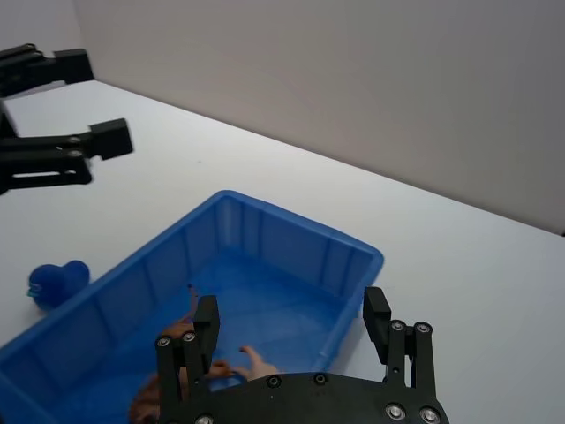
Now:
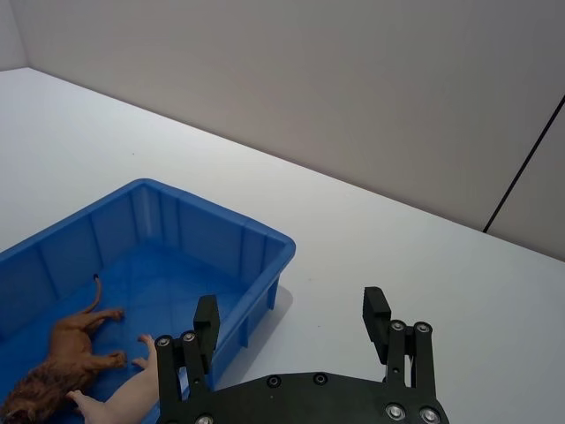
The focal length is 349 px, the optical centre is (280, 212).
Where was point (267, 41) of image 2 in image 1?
[331, 46]
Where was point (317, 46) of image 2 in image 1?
[385, 49]
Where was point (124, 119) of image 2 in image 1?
[187, 127]
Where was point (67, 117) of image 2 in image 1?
[136, 128]
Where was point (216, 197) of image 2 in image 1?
[286, 204]
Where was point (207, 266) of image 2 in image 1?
[287, 275]
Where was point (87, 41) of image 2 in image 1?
[150, 53]
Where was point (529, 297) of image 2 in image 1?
out of view
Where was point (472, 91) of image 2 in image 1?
[560, 89]
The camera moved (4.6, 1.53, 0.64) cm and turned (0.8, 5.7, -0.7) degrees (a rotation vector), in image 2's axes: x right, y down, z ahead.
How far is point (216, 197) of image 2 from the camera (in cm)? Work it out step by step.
Same point in image 1: (286, 204)
Lens distortion: small
Corrected for the turn = (286, 204) rotated by (-0.8, -5.7, 0.7) degrees = (251, 209)
Shift in x = 251 - 216 = 35 px
Pixels from centre = 251 - 280 = -29 px
Depth = (focal length * move right - pixels from centre * move ahead) / shift = (349 * 4.6 - (-29) * 0.64) / 35 = (1605.4 - (-18.56)) / 35 = 1623.96 / 35 = 46.4 cm
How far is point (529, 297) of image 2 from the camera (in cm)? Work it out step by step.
Same point in image 1: out of view, so can't triangulate
Depth by eye ≈ 38.7 cm
